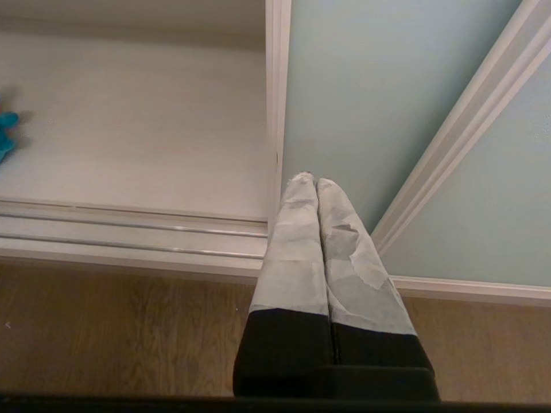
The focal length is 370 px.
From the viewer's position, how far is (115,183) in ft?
2.243

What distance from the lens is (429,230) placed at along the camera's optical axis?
0.478m

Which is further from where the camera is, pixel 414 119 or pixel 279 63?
pixel 414 119

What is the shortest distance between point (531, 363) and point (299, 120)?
0.636 metres

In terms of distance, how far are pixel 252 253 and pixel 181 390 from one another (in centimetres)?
25.0

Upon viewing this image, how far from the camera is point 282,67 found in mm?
294

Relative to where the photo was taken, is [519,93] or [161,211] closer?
[519,93]

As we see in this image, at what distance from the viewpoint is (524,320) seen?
0.679m

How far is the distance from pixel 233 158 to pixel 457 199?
16.82 inches

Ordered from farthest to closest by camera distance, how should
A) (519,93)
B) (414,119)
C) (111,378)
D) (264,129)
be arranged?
(264,129), (111,378), (414,119), (519,93)

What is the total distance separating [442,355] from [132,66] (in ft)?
2.769

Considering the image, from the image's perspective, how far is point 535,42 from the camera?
22.5 centimetres

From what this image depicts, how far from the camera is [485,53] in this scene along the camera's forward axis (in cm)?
27.3

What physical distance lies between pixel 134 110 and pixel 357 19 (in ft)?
1.978

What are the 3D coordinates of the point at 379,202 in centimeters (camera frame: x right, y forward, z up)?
(13.7, 48.6, 0.5)

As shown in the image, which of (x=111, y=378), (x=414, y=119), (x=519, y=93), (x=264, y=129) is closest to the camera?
(x=519, y=93)

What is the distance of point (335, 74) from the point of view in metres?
0.305

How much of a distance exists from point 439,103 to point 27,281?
0.724 metres

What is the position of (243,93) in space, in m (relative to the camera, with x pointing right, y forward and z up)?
(-0.069, 0.779, 0.239)

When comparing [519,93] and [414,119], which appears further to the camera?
[414,119]

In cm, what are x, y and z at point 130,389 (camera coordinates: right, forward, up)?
(-23.7, 59.7, -29.8)

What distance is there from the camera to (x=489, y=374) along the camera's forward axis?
636 millimetres

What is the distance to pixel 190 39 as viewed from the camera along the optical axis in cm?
84.2
